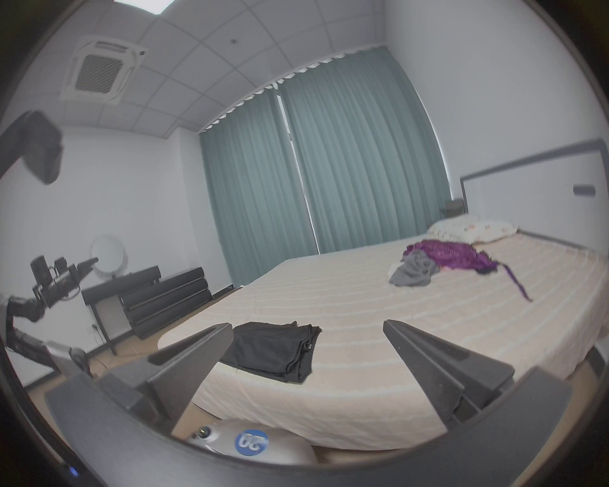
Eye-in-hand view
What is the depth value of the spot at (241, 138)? 210 centimetres.
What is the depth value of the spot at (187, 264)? 233 centimetres.
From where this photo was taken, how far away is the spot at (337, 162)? 176 centimetres.
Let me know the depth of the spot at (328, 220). 195 centimetres.
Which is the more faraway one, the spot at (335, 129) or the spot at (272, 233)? The spot at (272, 233).
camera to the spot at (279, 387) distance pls 31 centimetres.
